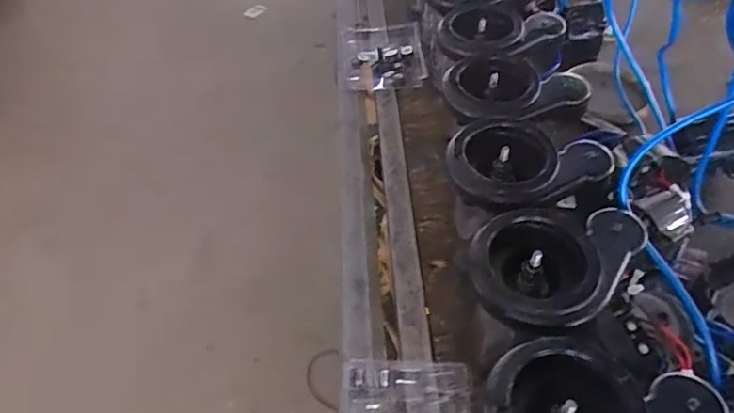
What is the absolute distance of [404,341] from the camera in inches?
24.33

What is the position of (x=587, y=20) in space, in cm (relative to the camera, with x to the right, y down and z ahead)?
(36.8, -31.1, 88.3)

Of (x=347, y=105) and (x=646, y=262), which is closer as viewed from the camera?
(x=646, y=262)

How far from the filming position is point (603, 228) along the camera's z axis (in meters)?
0.502

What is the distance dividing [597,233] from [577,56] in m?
0.523

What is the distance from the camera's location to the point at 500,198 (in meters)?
0.537

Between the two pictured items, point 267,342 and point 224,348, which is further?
point 224,348

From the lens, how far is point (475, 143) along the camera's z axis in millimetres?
578

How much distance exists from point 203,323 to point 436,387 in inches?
58.56

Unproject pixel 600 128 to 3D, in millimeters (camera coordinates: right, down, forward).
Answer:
(366, -122, 831)

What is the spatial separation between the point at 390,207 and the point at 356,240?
0.276 feet

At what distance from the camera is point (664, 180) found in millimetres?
673

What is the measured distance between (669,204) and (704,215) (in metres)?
0.064

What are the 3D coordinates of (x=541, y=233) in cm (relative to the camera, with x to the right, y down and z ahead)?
(16.5, 2.6, 50.0)

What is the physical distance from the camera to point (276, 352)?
153.6cm

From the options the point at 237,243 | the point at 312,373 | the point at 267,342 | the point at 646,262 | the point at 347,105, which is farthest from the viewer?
the point at 237,243

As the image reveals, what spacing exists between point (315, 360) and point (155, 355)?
88.2 cm

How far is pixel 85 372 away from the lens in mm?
1925

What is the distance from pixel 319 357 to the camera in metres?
1.395

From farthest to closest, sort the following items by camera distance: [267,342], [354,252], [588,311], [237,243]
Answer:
1. [237,243]
2. [267,342]
3. [354,252]
4. [588,311]

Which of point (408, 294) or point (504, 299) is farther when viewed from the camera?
point (408, 294)

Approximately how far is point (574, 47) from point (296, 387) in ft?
3.429

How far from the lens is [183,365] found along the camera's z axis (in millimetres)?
1989
